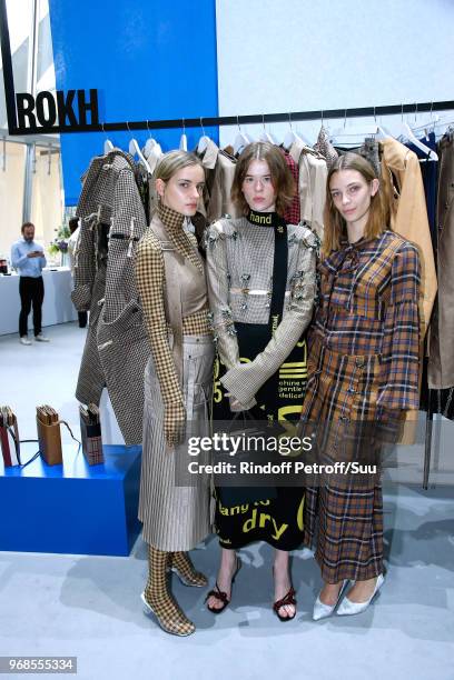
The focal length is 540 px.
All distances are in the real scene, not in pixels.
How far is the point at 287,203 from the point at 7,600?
2087mm

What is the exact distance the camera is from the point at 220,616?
7.43 feet

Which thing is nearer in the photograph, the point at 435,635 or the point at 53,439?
the point at 435,635

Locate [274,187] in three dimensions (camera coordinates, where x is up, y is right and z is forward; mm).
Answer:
(552, 171, 1952)

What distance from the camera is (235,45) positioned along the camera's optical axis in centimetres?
338

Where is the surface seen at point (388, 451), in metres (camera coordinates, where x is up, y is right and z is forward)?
(-0.47, 0.68, 2.28)

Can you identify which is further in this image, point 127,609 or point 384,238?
point 127,609

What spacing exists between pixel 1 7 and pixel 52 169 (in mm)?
8566

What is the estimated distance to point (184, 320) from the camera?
203 cm

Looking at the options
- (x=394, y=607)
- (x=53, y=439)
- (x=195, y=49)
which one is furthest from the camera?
(x=195, y=49)

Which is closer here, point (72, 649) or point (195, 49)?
point (72, 649)

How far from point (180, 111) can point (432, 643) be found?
3190 mm

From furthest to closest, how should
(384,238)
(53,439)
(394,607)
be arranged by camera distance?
(53,439), (394,607), (384,238)

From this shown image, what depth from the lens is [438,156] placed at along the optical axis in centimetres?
229

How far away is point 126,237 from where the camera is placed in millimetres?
2428

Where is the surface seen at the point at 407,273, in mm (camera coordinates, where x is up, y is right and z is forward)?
(228, 623, 1864)

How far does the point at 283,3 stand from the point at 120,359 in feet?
7.84

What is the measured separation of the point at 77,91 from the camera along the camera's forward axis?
130 inches

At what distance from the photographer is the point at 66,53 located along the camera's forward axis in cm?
344

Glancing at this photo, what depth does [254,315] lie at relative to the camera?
2.02 m

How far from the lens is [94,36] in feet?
11.3

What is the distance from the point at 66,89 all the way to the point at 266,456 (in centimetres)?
271

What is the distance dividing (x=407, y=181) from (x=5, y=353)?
6.11 m
